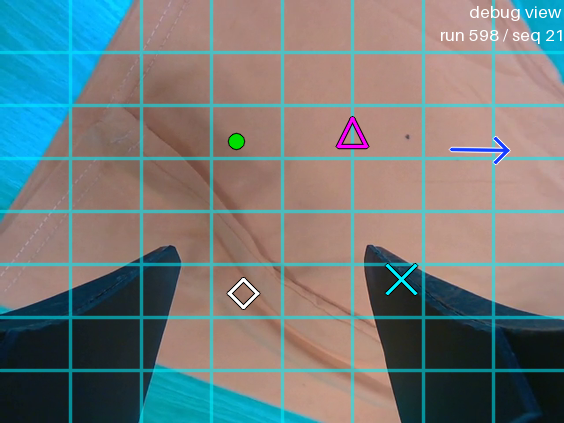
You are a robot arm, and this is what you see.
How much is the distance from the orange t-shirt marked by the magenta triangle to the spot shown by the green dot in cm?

7.1

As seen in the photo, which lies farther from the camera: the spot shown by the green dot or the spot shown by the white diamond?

spot shown by the white diamond

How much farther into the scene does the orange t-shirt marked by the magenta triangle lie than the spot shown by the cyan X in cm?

10.1

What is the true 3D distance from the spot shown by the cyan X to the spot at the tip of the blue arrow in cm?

19.6

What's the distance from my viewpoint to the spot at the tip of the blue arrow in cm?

24.5

